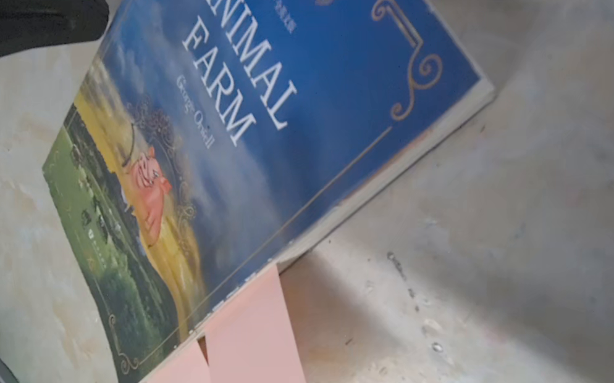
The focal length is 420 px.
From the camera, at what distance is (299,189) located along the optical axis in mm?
140

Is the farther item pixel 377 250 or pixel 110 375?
pixel 110 375

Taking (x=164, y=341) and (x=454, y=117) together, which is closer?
(x=454, y=117)

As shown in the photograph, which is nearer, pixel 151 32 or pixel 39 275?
pixel 151 32

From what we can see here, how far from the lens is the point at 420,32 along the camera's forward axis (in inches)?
4.74

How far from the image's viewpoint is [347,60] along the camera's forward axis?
13.1 cm

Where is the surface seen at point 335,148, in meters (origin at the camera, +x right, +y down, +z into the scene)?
(0.008, -0.011, 0.133)

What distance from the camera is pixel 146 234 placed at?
7.47 inches

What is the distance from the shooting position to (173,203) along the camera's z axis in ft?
0.58

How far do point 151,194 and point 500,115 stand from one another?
0.457 feet

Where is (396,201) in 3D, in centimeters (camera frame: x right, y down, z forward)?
(2.9, 0.4, 14.3)

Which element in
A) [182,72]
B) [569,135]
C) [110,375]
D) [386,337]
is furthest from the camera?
[110,375]

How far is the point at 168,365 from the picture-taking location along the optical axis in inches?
7.42

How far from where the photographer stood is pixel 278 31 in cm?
14.3

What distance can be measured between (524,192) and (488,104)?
25mm

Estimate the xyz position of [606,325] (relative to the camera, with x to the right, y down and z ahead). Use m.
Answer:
(0.079, 0.034, 0.116)

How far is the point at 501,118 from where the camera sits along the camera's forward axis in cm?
12.8

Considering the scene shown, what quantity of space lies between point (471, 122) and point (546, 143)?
0.02 m

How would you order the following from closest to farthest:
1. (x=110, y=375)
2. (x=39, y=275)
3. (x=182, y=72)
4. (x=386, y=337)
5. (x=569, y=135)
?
(x=569, y=135), (x=386, y=337), (x=182, y=72), (x=110, y=375), (x=39, y=275)

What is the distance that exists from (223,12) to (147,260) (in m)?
0.11

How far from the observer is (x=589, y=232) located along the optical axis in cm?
11.8

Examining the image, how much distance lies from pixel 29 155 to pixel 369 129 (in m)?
0.25

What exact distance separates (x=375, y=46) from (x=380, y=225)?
2.10 inches
